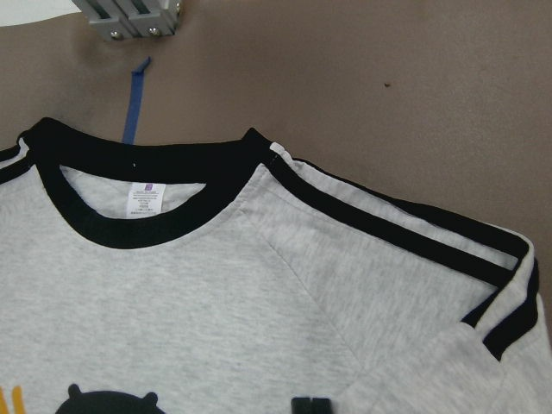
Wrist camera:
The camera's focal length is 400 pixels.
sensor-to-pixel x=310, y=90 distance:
27cm
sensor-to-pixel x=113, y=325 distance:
26cm
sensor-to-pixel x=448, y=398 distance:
20cm
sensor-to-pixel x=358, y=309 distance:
23cm
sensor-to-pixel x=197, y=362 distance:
24cm
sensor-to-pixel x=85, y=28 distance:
33cm
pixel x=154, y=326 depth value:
25cm
